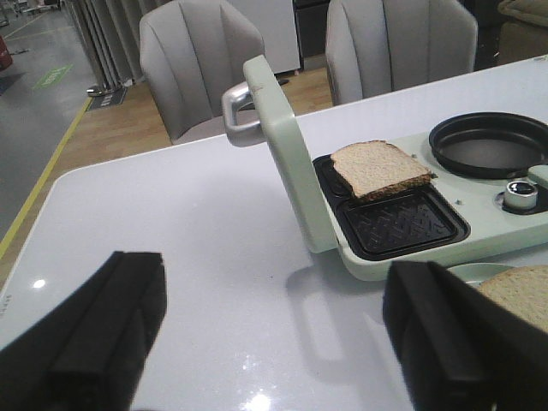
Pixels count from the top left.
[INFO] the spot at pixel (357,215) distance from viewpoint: 21.2in.
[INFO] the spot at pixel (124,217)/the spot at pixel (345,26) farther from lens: The spot at pixel (345,26).
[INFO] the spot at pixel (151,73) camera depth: 60.6in.
